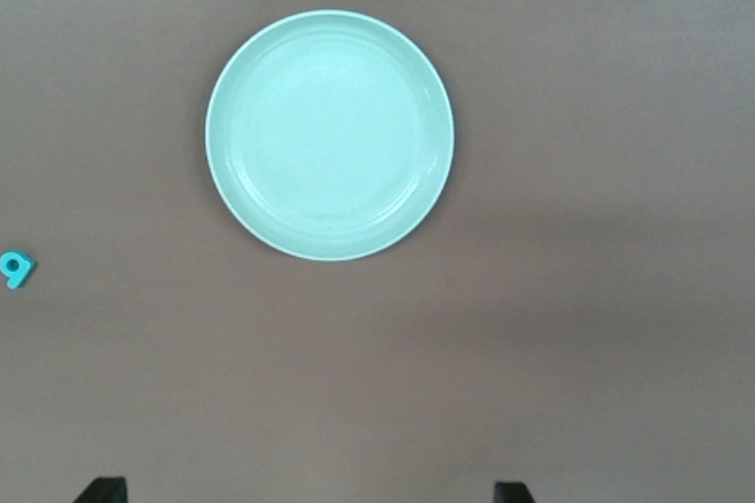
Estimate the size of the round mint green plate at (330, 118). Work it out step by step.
Actual size ~ 19.8 cm
Edge pixels: (330, 10), (330, 259)
Size in pixels = 259 - 10 = 249 px
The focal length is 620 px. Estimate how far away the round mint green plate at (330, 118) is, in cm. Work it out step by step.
Distance = focal length * actual size / size in pixels = 620 * 19.8 / 249 = 49.3 cm
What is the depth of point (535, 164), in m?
0.53
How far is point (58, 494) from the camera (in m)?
0.62
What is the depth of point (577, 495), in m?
0.65
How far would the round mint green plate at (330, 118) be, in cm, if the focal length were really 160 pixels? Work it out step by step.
Distance = focal length * actual size / size in pixels = 160 * 19.8 / 249 = 12.7 cm
